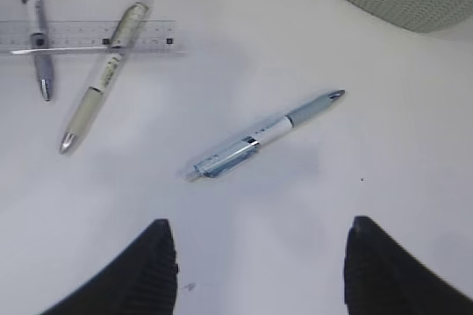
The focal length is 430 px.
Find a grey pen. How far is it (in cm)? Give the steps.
Location: (225, 160)
Edge pixels: (189, 180), (342, 90)
Size in the image = √((342 - 189)² + (180 - 90)²) = 178 px
Physical size ≈ 14.4 cm
Depth = focal length · physical size / size in the image = 430 · 14.4 / 178 = 34.8 cm
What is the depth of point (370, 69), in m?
0.37
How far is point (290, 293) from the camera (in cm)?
31.6
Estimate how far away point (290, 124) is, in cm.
34.3
